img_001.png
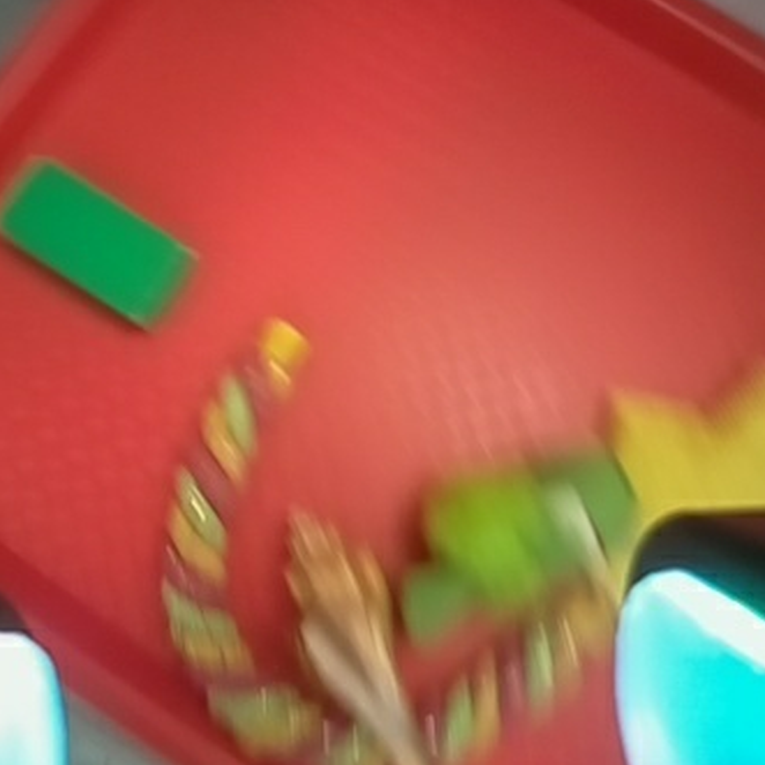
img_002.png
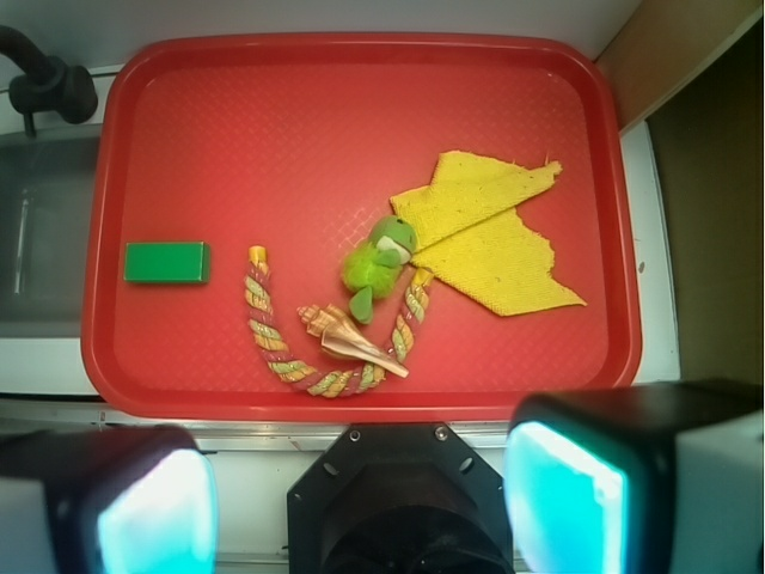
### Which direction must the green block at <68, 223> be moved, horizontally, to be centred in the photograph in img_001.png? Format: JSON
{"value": "right"}

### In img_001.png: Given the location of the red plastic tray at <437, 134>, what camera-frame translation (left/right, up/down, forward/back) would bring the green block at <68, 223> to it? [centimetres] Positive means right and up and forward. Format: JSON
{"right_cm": 12.2, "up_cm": 3.3, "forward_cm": 2.1}

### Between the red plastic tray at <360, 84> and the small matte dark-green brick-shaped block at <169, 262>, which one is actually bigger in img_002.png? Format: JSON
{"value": "red plastic tray"}

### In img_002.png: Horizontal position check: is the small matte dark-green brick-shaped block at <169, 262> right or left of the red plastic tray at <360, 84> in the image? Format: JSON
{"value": "left"}

